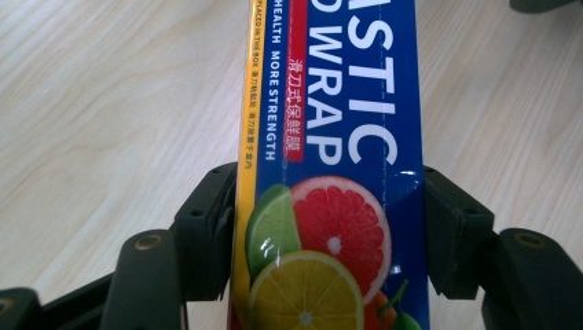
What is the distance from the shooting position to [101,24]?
0.433 ft

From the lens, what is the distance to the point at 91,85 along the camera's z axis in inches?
4.98

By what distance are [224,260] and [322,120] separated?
1.75 inches

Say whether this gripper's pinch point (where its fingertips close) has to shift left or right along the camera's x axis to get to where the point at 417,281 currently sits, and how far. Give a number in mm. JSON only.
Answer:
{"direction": "right", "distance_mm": 22}

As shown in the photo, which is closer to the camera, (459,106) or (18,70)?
(18,70)

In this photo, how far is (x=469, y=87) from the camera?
0.153m

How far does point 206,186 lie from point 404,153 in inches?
2.14

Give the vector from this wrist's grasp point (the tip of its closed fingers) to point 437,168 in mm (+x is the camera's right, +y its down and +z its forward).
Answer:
(60, -6, 29)

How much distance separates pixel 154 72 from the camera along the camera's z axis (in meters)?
0.131

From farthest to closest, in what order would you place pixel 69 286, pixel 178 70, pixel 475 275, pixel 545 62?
pixel 545 62 → pixel 178 70 → pixel 69 286 → pixel 475 275

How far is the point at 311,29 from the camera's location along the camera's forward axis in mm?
81

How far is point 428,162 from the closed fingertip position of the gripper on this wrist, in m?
0.063

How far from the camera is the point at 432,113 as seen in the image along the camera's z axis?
147 mm

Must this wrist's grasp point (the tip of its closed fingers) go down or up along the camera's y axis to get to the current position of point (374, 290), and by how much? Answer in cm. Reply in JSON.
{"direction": "down", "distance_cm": 2.3}

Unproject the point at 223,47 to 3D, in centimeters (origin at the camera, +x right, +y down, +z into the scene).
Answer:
(-3.2, -5.5, 13.8)

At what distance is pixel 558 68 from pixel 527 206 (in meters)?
0.082

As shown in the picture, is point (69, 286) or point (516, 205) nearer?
point (69, 286)

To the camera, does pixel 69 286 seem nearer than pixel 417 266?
No

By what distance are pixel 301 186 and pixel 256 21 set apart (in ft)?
0.152

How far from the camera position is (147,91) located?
0.425 ft

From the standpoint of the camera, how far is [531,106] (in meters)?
0.156

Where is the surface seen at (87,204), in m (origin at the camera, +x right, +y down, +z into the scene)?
(-0.082, 0.016, 0.118)

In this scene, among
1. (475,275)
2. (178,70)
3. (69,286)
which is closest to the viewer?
(475,275)

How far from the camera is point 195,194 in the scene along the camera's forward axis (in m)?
0.078

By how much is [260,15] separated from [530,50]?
0.536ft

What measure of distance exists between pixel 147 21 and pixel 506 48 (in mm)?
184

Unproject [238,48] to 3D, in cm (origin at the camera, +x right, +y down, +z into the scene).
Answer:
(-2.5, -5.4, 13.9)
